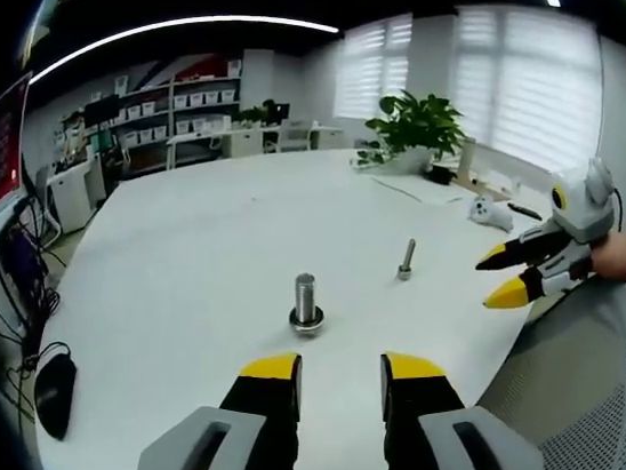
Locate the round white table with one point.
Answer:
(187,256)

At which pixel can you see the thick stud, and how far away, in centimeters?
(306,302), 22.6 centimeters

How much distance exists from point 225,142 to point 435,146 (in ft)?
10.348

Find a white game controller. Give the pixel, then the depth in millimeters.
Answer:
[483, 210], 515 millimeters

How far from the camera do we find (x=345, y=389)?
0.186 m

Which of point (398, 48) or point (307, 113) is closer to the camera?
point (398, 48)

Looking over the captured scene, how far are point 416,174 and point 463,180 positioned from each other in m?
0.246

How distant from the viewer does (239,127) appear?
133.40 inches

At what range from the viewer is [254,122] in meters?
3.438

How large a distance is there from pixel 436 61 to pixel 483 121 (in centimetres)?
111.4

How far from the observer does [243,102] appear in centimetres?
494.0

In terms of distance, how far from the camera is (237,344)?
0.228 metres

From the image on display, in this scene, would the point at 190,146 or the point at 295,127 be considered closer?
the point at 295,127

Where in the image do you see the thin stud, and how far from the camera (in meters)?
[407,260], 0.321 meters

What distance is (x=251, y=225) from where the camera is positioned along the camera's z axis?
464mm

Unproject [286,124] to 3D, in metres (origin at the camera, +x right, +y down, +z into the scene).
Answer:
(-0.397, -1.535, 3.108)

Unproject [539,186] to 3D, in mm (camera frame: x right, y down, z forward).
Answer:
(2069, -496, 1469)

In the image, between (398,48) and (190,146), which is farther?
(190,146)

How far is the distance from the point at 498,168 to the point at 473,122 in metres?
0.609

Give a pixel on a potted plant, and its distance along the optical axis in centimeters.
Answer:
(415, 125), 84.6 centimeters

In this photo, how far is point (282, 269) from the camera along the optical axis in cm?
34.5

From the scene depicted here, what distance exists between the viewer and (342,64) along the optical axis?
390.1 cm
